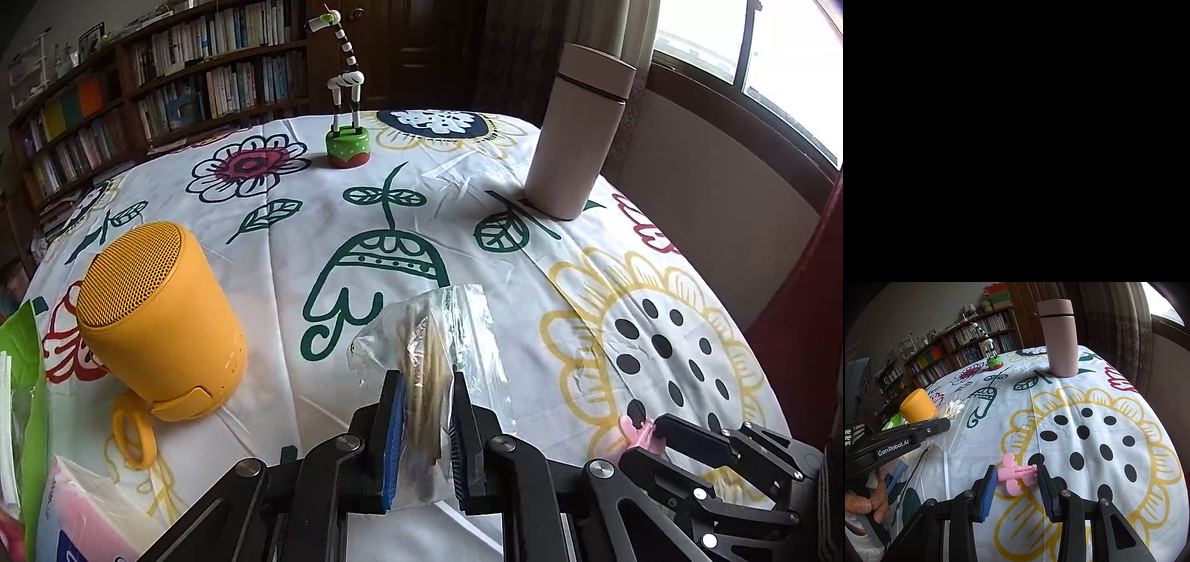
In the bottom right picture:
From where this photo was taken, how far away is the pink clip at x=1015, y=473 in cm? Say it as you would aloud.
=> twelve centimetres
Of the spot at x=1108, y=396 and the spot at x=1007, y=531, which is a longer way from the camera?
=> the spot at x=1108, y=396
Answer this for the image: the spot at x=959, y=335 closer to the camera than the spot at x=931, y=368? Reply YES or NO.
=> YES
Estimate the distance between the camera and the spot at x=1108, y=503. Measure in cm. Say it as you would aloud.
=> six centimetres
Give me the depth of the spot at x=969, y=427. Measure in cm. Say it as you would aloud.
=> twenty centimetres
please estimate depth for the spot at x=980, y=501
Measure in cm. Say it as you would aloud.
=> seven centimetres
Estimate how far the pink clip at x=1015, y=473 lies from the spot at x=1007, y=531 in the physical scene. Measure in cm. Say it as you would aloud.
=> six centimetres
